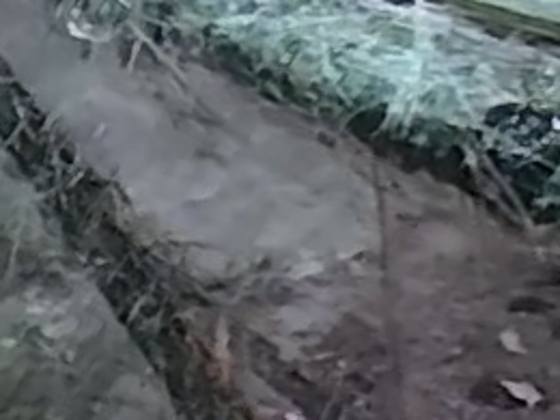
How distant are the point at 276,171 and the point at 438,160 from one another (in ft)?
4.585

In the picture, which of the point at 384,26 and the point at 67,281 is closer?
the point at 384,26

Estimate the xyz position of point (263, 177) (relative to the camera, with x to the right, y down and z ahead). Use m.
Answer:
(-0.023, -0.046, 1.742)

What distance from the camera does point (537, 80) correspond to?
1.048 feet

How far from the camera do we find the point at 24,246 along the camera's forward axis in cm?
166.3

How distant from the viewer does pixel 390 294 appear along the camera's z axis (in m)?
1.496

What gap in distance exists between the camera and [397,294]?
1515 millimetres

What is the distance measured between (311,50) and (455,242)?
3.984 feet

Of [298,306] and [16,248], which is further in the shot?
[16,248]

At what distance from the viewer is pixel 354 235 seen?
160.7cm

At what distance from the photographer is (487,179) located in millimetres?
302

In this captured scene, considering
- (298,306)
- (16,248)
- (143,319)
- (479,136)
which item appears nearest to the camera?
(479,136)

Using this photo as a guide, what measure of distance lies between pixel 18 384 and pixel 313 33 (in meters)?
1.147

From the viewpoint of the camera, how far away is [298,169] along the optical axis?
169.3cm

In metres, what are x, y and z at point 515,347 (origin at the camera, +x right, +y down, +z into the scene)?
(0.266, 0.156, 1.408)

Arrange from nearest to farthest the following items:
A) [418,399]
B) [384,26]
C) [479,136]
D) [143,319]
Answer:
[479,136]
[384,26]
[143,319]
[418,399]

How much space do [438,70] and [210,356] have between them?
183mm

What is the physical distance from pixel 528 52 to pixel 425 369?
108.4 centimetres

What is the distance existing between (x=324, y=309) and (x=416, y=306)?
0.360 feet

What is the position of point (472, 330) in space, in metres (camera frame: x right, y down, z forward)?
(0.223, 0.140, 1.444)

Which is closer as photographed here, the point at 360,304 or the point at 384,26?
the point at 384,26

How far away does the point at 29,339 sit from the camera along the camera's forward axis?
150.1 cm

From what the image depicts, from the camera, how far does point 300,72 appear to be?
1.190 feet
